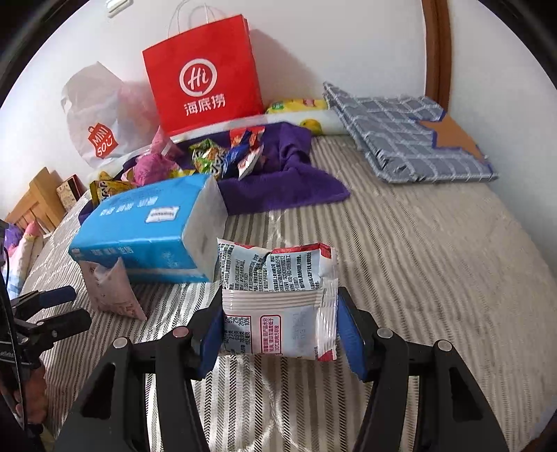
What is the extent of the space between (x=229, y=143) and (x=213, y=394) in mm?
366

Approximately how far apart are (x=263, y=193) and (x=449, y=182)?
251mm

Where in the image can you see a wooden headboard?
(35,202)

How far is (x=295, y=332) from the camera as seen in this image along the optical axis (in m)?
0.096

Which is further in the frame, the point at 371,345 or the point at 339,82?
the point at 339,82

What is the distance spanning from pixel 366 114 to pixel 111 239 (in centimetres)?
37.5

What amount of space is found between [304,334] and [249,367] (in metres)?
0.047

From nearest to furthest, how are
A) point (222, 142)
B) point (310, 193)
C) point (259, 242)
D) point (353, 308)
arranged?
1. point (353, 308)
2. point (259, 242)
3. point (310, 193)
4. point (222, 142)

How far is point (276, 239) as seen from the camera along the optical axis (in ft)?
0.615

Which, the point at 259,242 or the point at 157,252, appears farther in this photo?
the point at 259,242

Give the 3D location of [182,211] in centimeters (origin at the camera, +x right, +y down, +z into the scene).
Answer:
(-7.0, -1.7, 13.6)

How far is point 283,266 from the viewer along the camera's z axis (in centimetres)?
10.1

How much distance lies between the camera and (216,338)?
8.4cm

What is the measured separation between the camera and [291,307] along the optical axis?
9.7 centimetres

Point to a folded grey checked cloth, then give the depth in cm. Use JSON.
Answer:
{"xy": [411, 139], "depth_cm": 26.8}

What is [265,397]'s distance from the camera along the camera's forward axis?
0.097m

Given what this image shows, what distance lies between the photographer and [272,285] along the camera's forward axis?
0.098 meters

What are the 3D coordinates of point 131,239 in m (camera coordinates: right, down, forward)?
(-0.107, 0.002, 0.124)

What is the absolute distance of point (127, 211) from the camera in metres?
0.146
